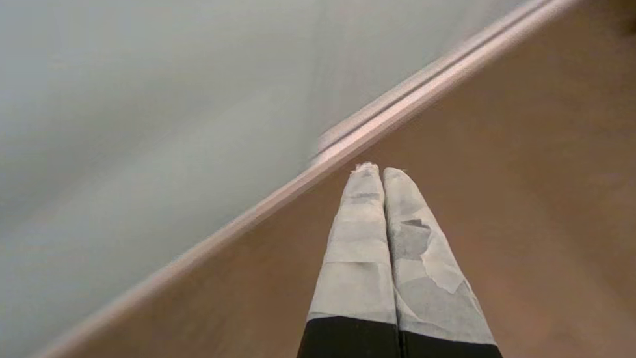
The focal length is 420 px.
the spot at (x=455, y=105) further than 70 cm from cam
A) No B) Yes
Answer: B
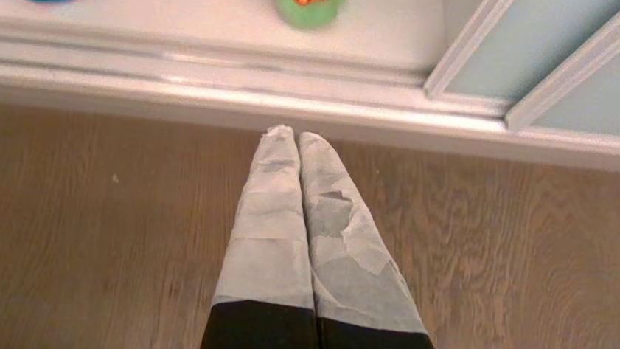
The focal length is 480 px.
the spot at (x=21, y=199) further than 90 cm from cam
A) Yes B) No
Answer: B
